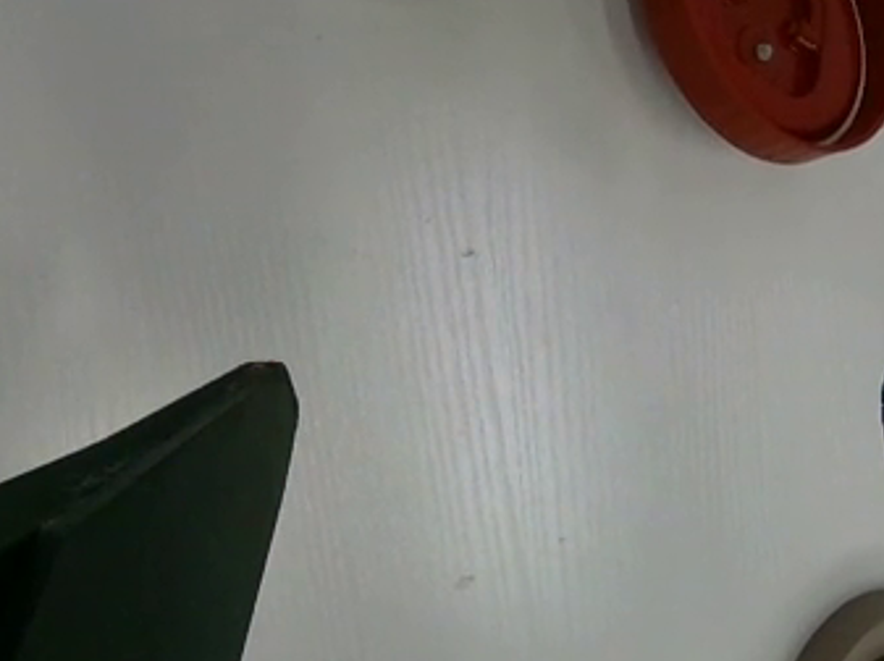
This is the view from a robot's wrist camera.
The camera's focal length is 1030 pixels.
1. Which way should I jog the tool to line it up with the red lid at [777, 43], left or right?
right
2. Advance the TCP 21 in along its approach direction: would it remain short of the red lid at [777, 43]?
no
